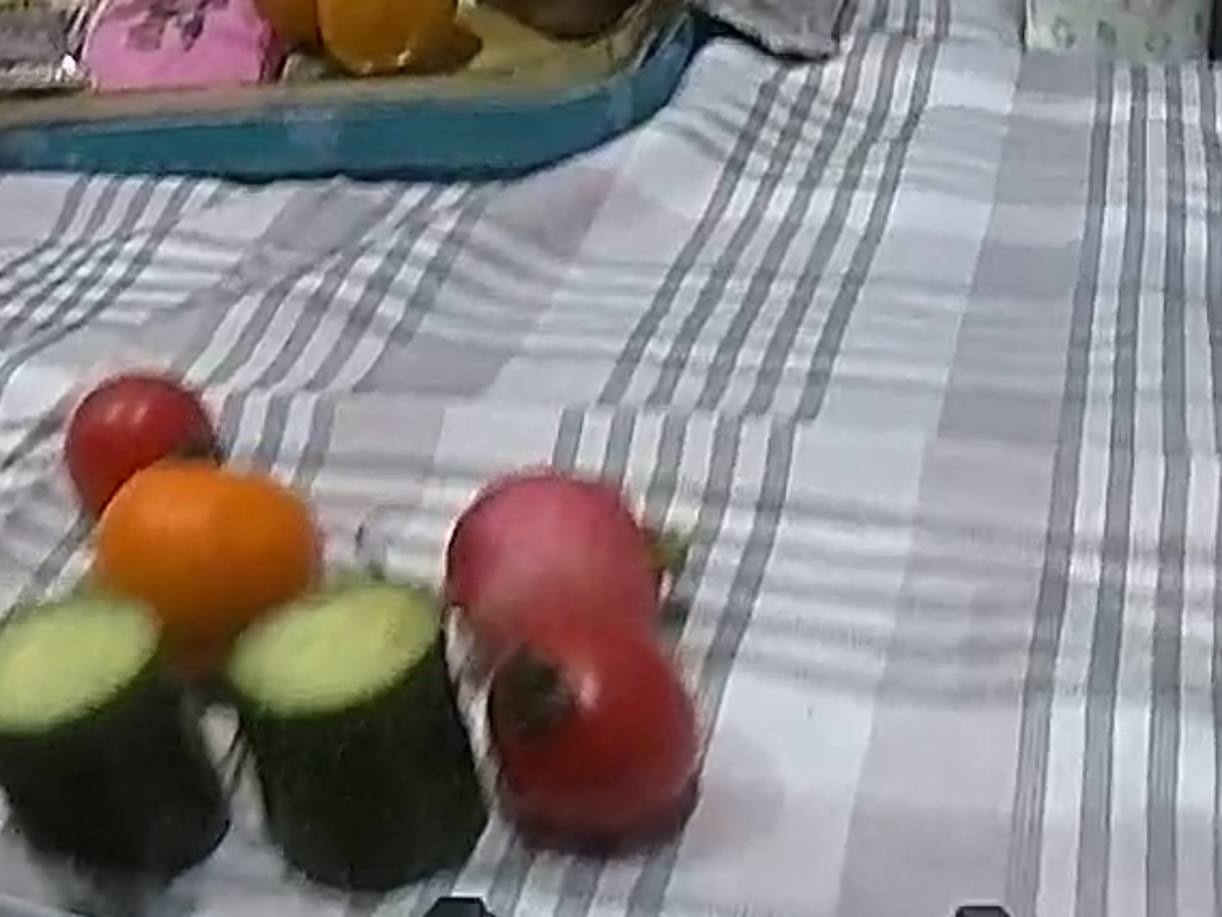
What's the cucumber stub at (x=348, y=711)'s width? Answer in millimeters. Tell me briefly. The cucumber stub at (x=348, y=711) is roughly 33 millimetres across.
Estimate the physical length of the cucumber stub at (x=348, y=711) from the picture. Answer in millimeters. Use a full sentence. The overall length of the cucumber stub at (x=348, y=711) works out to 47 millimetres.
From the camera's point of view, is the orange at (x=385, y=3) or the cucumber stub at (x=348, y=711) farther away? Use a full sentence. When the cucumber stub at (x=348, y=711) and the orange at (x=385, y=3) are compared by camera distance, the farther is the orange.
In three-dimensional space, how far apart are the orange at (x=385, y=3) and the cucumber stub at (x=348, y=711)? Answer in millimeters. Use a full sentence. distance from the orange at (x=385, y=3) to the cucumber stub at (x=348, y=711) is roughly 253 millimetres
